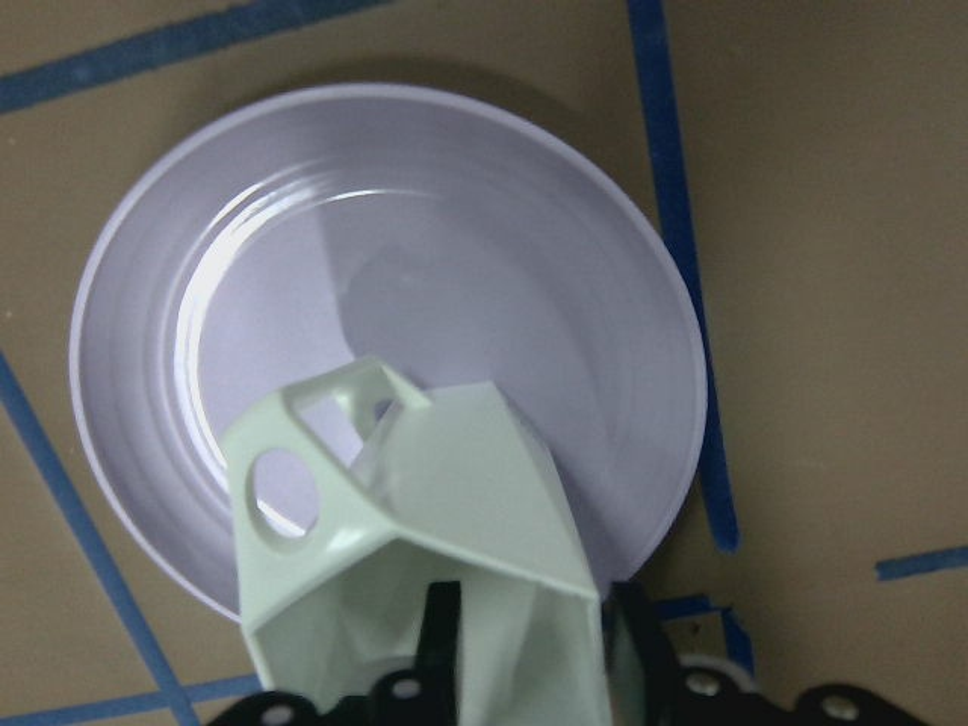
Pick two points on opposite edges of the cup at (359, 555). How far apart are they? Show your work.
Real span ≈ 7.7 cm
Opposite edges: (237, 569), (577, 532)
Apparent span = √((577 - 237)² + (569 - 532)²) = 342 px
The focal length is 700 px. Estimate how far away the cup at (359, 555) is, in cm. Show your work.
Distance from the camera = focal length × real span / apparent span = 700 × 7.7 / 342 = 15.8 cm
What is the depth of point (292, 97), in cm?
18.7
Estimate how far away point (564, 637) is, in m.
0.172
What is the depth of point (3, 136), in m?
0.214
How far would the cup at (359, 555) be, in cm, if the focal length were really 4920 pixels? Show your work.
Distance from the camera = focal length × real span / apparent span = 4920 × 7.7 / 342 = 110.8 cm
